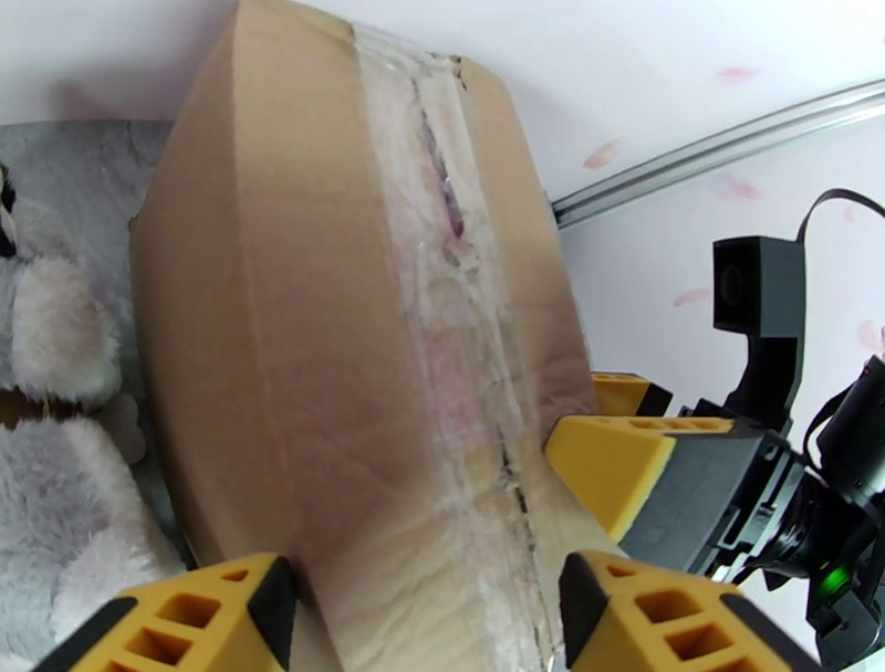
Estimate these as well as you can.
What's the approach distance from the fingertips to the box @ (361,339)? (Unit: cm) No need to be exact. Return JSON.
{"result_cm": 4}
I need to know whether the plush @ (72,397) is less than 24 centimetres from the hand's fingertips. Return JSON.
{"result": true}
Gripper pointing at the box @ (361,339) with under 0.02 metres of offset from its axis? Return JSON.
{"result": false}
